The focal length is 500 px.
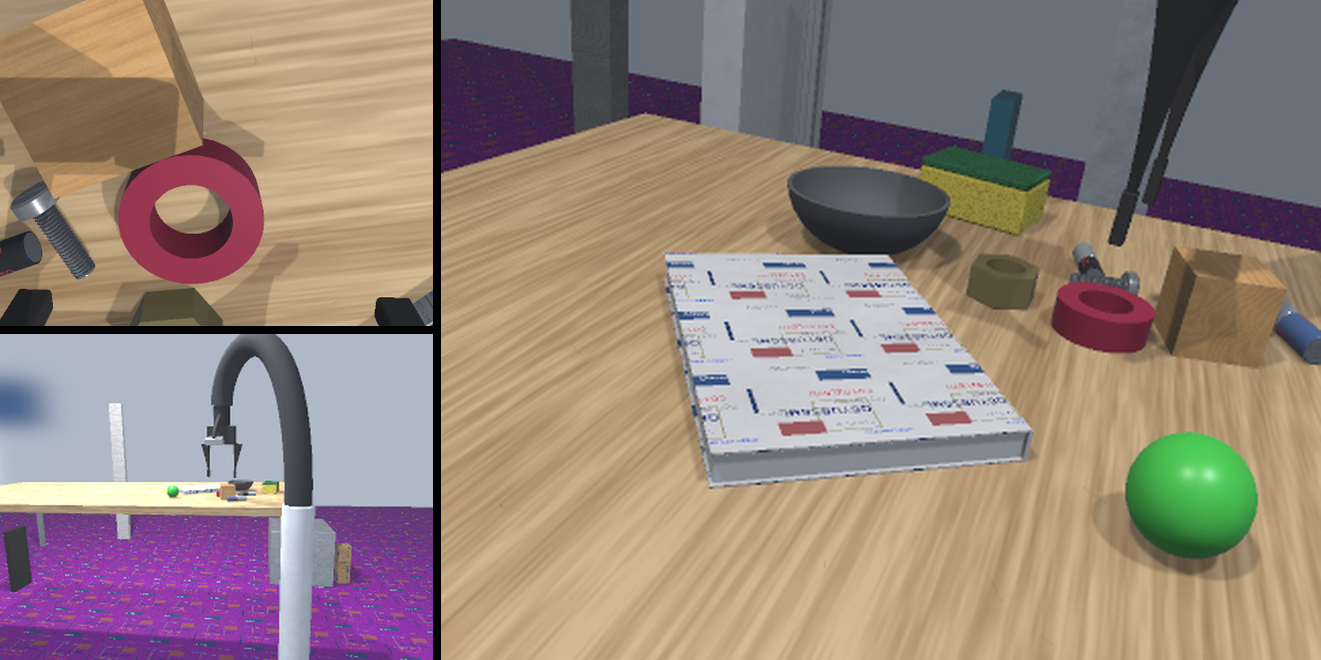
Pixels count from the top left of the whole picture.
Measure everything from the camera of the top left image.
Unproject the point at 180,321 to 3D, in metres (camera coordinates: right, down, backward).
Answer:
(-0.015, 0.065, -0.209)

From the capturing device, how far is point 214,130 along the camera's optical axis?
19.9 centimetres

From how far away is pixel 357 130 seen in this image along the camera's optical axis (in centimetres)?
20.0

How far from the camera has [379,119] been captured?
198mm

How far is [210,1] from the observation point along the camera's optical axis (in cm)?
18.0

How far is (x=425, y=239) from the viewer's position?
0.219m

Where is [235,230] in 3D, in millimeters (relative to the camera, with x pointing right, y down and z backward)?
(7, 26, -194)

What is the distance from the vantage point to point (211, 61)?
7.40 inches

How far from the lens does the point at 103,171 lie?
151 mm

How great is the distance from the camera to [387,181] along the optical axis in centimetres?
20.9

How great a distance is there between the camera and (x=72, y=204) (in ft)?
0.690
